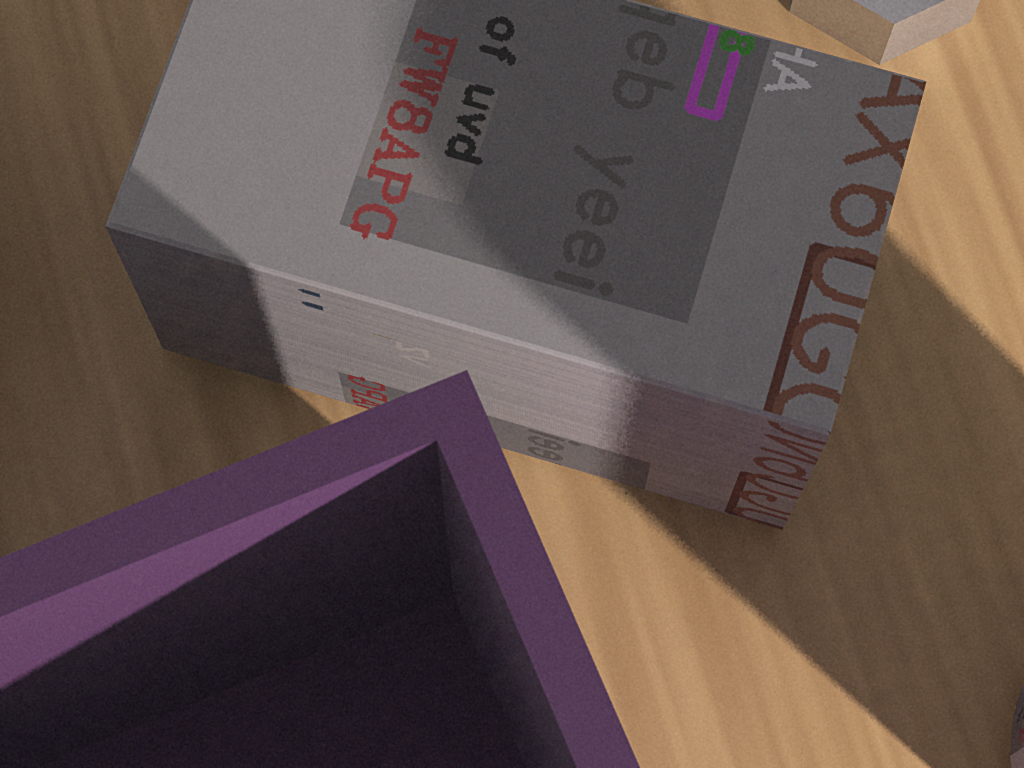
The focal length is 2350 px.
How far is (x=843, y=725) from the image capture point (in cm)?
45.6

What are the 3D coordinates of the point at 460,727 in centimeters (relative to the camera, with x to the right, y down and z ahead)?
(-1.0, 6.6, 45.3)

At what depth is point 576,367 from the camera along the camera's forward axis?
0.404 metres

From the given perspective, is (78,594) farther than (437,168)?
No

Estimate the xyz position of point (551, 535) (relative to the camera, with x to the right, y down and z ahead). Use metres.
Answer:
(0.008, 0.030, 0.467)

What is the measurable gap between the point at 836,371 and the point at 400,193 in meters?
0.081

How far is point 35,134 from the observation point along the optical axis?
19.33 inches

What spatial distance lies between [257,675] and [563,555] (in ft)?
0.212

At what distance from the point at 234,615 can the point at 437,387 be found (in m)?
0.073

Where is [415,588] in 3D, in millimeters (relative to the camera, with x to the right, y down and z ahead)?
(-18, 38, 440)

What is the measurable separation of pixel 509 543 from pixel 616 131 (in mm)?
98

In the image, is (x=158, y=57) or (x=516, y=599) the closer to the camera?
(x=516, y=599)

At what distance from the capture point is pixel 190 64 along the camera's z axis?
416 millimetres

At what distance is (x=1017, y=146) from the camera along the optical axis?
491mm

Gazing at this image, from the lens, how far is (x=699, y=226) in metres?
0.408

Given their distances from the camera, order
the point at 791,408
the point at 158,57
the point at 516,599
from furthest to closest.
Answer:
the point at 158,57 > the point at 791,408 > the point at 516,599

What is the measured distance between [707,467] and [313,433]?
0.113 m

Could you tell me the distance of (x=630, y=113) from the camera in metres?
0.414

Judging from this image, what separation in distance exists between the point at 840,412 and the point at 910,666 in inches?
2.08

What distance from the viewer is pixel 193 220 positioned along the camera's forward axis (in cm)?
40.8

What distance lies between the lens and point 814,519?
0.468 meters

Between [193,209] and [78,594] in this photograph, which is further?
[193,209]

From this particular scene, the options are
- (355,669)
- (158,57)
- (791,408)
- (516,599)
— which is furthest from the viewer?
(158,57)
